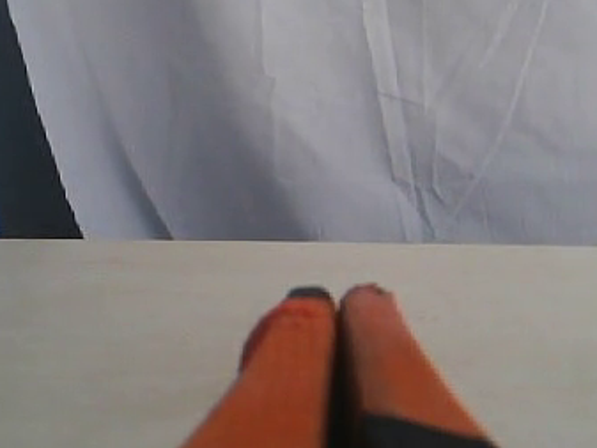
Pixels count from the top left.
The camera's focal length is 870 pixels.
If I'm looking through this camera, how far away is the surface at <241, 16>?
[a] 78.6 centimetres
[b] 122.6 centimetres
a
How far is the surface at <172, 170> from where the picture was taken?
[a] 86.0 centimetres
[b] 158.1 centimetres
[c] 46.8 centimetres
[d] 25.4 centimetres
a
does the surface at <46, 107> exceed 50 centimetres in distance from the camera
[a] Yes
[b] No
a
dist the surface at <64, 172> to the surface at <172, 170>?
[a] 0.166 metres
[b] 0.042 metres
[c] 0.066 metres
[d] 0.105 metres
d
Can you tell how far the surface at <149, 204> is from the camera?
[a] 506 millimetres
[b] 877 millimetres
b
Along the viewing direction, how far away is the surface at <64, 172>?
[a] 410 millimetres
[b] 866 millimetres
b
